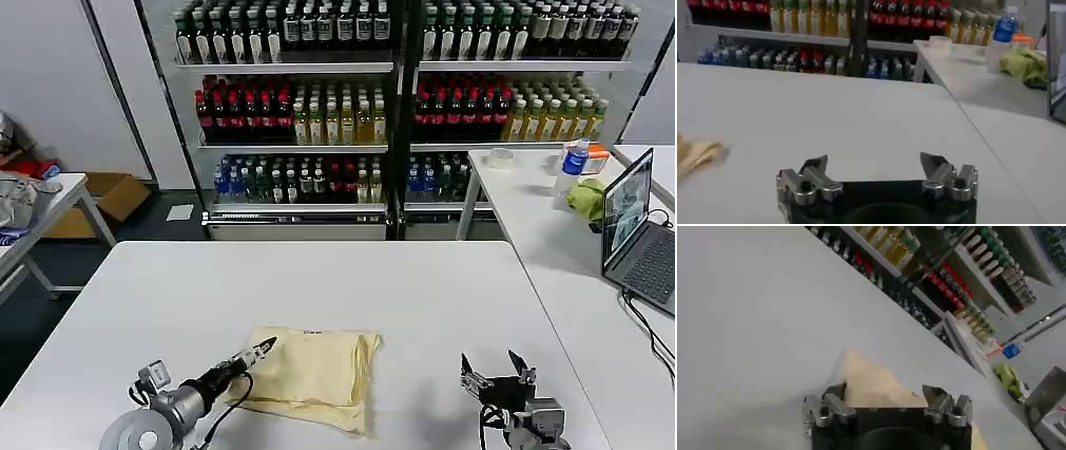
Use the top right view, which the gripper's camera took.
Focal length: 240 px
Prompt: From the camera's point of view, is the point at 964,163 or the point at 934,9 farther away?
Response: the point at 934,9

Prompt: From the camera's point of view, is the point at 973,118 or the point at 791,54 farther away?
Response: the point at 791,54

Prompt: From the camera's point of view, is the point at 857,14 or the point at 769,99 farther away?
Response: the point at 857,14

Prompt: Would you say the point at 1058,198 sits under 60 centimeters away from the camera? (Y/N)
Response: Y

